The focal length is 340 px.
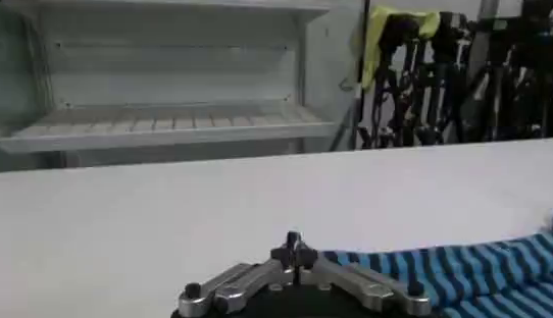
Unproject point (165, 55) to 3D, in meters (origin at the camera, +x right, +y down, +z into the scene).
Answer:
(-0.394, -0.367, 1.204)

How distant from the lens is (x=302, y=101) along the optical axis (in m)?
1.32

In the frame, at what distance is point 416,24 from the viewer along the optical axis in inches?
41.07

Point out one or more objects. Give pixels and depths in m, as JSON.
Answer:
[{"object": "striped cloth", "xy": [497, 275], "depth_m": 0.257}]

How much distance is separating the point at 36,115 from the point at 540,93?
6.147 ft

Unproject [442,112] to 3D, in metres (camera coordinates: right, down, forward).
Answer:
(0.724, -0.202, 1.480)

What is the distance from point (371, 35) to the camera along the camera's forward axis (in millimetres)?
1171

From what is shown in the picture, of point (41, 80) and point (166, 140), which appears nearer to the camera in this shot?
point (166, 140)

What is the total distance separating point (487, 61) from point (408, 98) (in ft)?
1.77

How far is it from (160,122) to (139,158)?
1.007 ft

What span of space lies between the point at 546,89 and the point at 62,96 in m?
1.86

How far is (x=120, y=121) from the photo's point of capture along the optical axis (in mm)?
1022

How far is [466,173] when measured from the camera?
514 millimetres

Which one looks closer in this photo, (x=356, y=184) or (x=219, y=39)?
(x=356, y=184)

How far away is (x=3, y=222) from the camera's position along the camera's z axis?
0.35 meters

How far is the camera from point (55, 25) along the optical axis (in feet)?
3.59

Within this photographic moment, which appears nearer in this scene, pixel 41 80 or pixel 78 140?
pixel 78 140

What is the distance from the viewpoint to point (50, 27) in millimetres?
1092
